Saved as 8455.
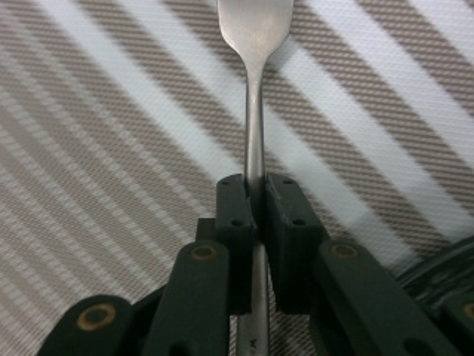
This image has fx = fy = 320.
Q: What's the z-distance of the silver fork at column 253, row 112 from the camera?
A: 95mm
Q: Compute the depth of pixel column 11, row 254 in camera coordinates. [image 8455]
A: 140mm
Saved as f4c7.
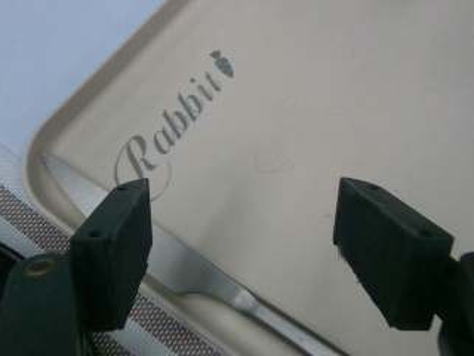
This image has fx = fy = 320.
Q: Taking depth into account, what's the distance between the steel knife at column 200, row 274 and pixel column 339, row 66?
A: 150mm
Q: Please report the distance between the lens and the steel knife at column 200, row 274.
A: 153mm
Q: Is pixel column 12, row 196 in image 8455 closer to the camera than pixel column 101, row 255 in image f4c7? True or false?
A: false
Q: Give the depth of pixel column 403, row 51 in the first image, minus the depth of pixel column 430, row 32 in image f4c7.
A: -109mm
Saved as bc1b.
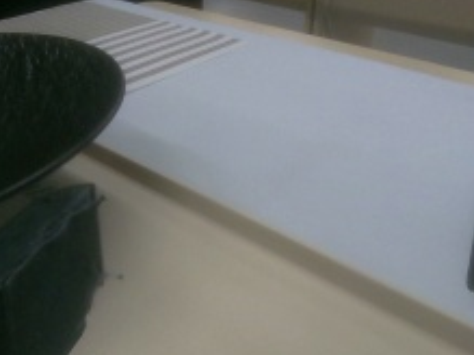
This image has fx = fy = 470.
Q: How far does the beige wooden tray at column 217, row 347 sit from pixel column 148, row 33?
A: 437mm
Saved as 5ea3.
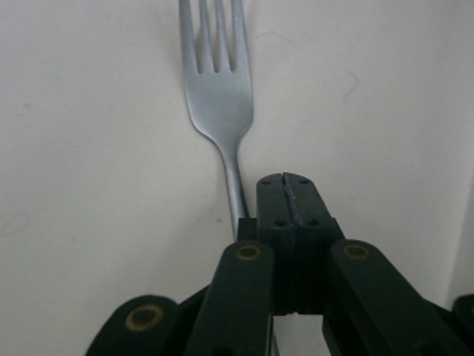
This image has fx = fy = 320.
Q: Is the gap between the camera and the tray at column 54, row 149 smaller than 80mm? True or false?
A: false
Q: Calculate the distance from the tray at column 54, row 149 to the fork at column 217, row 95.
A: 58mm
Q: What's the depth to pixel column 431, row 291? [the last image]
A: 113mm
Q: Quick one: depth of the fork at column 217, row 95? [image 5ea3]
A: 118mm
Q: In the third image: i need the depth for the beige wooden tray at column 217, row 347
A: 200mm
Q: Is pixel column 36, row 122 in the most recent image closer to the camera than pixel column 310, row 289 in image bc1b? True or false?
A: true
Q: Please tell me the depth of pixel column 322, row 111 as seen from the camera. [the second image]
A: 192mm
